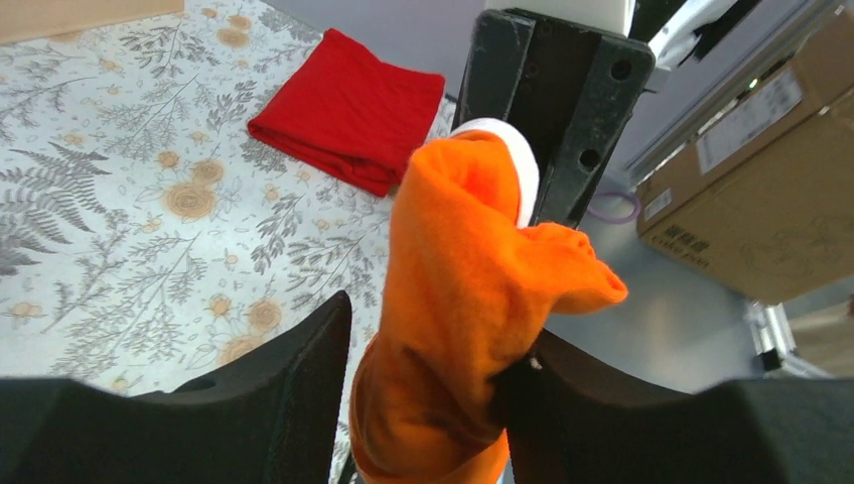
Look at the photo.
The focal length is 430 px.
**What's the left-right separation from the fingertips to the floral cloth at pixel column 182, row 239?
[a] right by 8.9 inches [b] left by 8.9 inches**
[b] left by 8.9 inches

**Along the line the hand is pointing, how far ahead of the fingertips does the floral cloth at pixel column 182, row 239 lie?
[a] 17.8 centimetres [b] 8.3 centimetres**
[a] 17.8 centimetres

